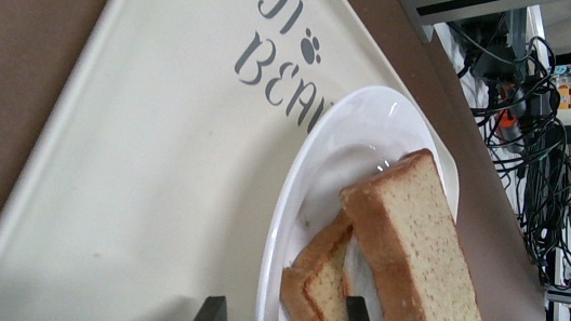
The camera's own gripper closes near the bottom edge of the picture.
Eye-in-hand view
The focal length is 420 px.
The scene depth at the plate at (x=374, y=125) is 25.5 cm.
In this camera frame, the fingers aim at the bread at (x=398, y=212) once they move up.
In the eye-in-hand camera, the up/down gap between the gripper's aim and the plate is 7.5 cm up.
Measured against the claw, the bread at (x=398, y=212) lies right.
